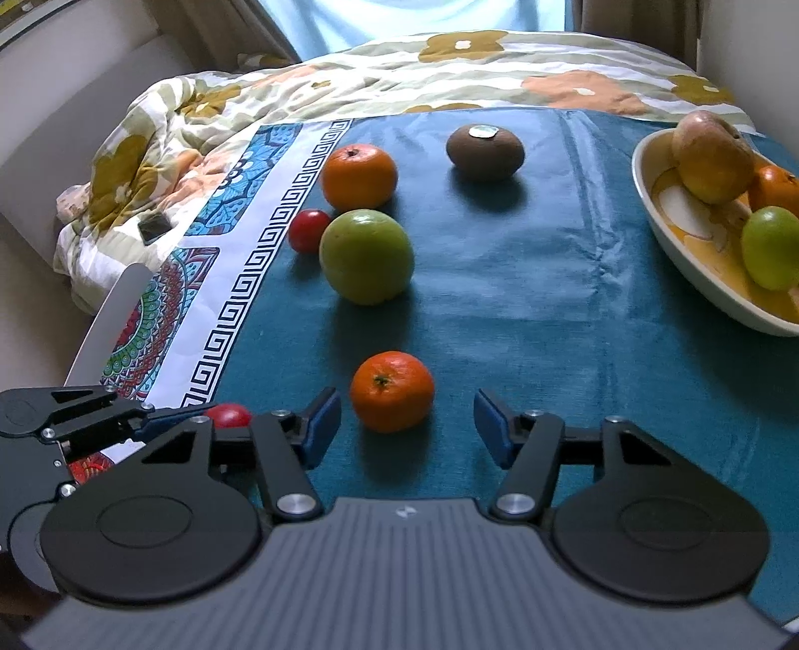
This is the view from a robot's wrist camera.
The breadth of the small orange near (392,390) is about 3.8 centimeters.
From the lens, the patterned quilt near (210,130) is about 90.5 centimeters away.
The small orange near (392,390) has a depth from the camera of 15.4 centimeters.
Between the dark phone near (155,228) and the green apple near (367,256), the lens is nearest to the green apple.
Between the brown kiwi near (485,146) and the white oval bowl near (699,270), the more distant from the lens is the brown kiwi.
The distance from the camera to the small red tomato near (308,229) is 25.0 centimeters.
